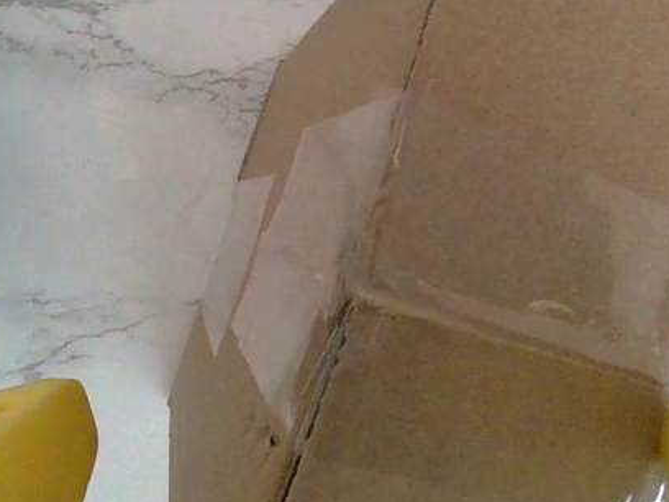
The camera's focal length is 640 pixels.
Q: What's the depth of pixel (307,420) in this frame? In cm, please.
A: 8 centimetres
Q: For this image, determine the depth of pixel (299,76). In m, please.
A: 0.17 metres
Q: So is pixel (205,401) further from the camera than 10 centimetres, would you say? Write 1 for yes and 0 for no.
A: 1
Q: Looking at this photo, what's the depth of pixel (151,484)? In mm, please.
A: 239 millimetres
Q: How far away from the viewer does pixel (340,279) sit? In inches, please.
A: 3 inches
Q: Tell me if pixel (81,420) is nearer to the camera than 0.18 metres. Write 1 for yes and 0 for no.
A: 1
